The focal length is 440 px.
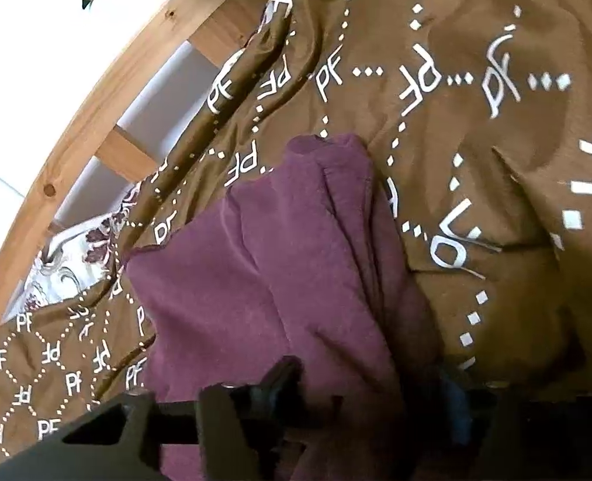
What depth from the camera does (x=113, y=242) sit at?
1.804 ft

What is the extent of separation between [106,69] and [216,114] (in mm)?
253

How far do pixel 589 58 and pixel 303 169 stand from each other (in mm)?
126

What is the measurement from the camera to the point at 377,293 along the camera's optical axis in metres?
0.173

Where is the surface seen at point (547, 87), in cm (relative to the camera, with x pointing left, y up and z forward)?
(-7.4, 4.8, 10.9)

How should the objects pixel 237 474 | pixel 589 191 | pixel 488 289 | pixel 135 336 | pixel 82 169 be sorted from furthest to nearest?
pixel 82 169
pixel 135 336
pixel 488 289
pixel 589 191
pixel 237 474

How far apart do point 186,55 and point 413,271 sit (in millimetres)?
449

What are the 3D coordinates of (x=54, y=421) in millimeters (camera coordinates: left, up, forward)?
(305, -210, 441)

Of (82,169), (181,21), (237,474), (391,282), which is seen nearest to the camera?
(237,474)

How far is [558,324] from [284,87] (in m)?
0.250

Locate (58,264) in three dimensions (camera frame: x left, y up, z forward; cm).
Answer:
(34.8, -3.0, 56.7)

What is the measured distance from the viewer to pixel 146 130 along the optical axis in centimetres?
54.9

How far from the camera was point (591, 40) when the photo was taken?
10.1cm

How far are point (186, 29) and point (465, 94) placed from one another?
401mm

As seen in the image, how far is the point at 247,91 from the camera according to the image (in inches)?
13.25

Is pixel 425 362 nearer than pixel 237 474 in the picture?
No

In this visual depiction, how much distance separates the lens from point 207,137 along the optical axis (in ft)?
1.194

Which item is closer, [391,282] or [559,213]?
[559,213]

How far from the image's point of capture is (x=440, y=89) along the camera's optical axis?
7.64 inches

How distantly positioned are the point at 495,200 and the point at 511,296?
0.036 metres

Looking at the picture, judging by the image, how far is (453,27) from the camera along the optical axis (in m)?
0.175

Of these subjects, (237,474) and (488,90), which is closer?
(237,474)

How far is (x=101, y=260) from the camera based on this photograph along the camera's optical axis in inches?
21.41
